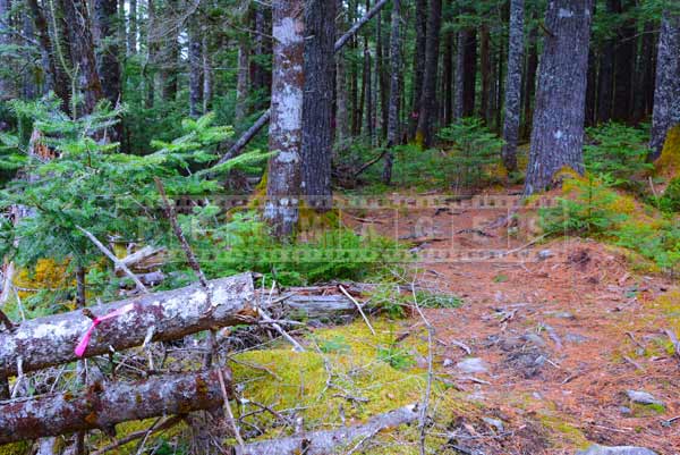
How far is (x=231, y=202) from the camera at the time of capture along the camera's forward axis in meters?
9.21

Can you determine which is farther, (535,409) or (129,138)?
(129,138)

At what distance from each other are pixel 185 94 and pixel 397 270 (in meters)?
18.3

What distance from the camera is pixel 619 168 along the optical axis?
8.95 m

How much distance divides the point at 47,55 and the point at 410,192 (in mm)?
7622

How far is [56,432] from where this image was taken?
7.90 ft

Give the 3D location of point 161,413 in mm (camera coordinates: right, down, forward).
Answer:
(-842, 876, 2502)

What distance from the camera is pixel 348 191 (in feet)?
39.2

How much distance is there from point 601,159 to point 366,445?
357 inches

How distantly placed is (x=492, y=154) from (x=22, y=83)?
11770 mm

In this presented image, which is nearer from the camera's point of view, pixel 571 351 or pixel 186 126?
pixel 186 126

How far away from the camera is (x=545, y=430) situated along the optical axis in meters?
2.96

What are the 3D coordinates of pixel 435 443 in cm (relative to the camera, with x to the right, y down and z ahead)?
(48, 109, 268)

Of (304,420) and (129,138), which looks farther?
(129,138)

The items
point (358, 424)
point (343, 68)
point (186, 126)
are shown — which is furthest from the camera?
point (343, 68)

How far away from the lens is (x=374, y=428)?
106 inches

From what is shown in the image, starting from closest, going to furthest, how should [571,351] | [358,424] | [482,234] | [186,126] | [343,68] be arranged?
1. [358,424]
2. [186,126]
3. [571,351]
4. [482,234]
5. [343,68]

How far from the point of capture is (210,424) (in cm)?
262

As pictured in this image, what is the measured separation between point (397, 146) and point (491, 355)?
33.9 feet

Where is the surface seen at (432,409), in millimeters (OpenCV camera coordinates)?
(514, 1009, 2951)

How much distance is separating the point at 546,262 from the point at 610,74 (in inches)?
685

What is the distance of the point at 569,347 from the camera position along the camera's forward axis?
4273 mm

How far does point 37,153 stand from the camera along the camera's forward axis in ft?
18.9
